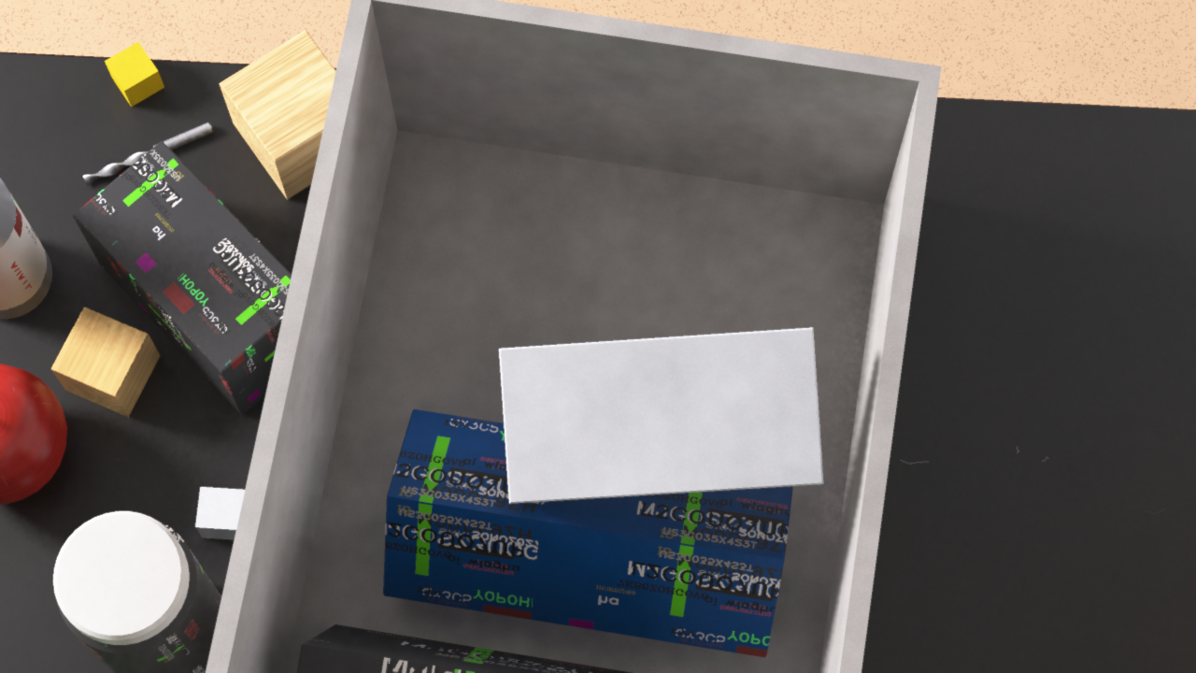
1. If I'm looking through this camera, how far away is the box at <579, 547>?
Close to 1.25 meters.
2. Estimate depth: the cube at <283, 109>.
About 1.36 meters.
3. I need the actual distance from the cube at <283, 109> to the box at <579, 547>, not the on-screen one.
approx 0.30 meters
